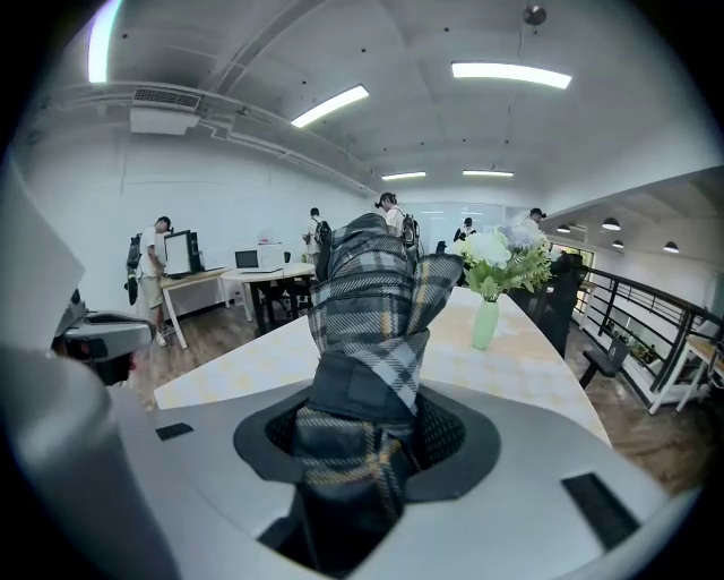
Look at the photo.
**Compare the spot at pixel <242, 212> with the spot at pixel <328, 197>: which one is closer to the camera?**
The spot at pixel <242, 212> is the nearer one.

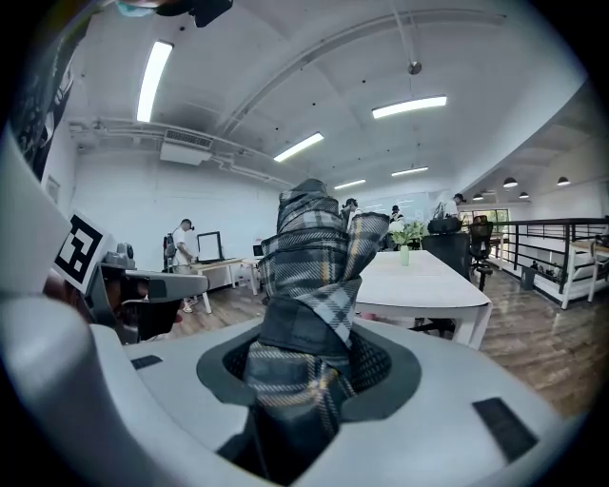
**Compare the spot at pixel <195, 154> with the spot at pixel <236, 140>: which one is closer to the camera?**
The spot at pixel <195, 154> is the nearer one.

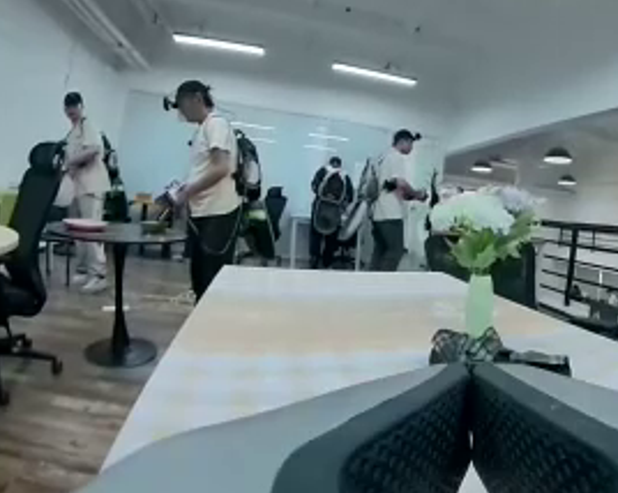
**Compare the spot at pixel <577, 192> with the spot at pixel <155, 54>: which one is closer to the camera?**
The spot at pixel <577, 192> is the nearer one.

